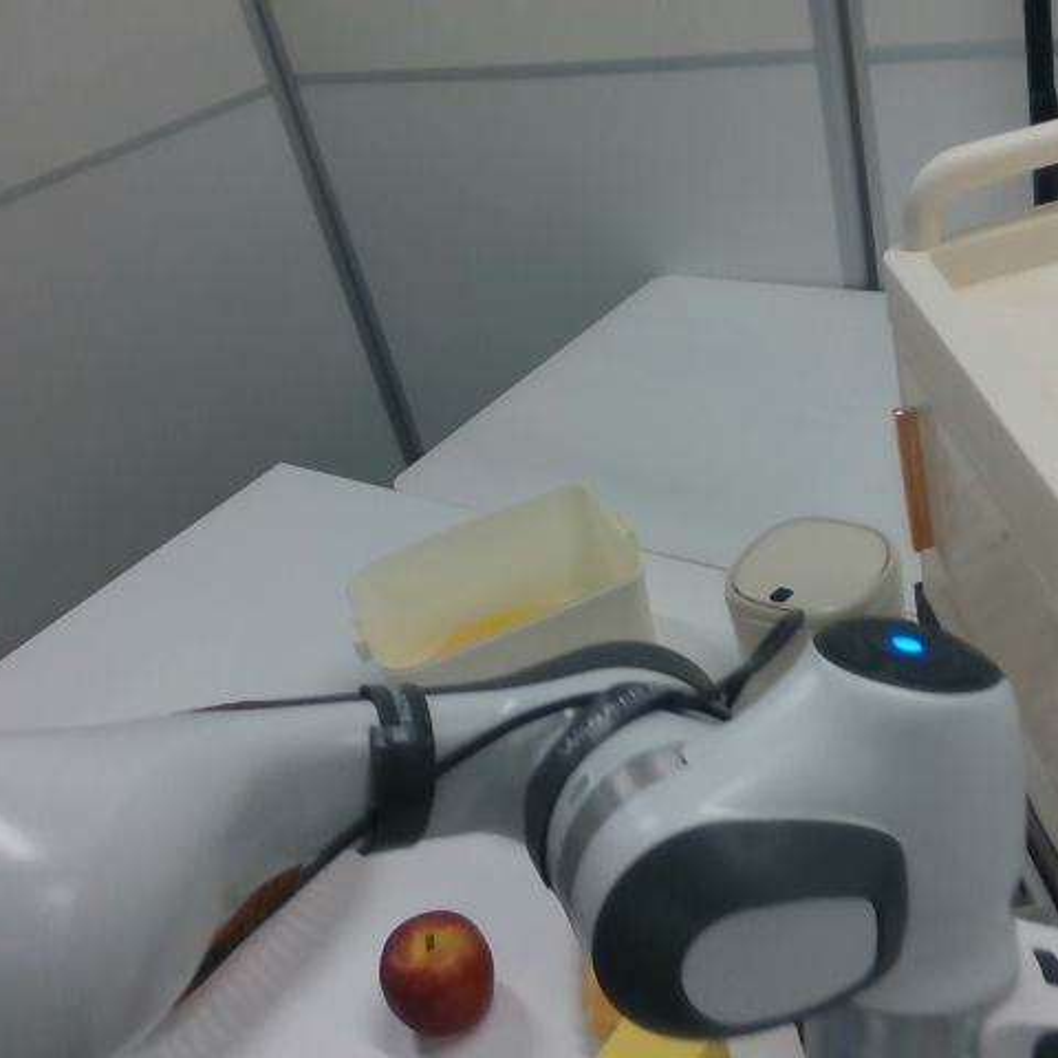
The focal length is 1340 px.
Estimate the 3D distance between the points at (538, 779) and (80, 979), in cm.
19.2
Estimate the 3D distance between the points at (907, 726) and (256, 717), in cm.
23.5
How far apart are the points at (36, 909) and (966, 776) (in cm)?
29.9
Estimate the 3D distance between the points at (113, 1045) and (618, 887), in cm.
16.2
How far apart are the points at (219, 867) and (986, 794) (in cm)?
26.3
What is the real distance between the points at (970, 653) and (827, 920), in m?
0.112
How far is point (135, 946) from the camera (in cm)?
39.3
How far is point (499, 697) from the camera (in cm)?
54.8
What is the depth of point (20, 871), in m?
0.374
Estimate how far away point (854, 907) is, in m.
0.451
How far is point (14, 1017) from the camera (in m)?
0.372
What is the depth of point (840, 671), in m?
0.472
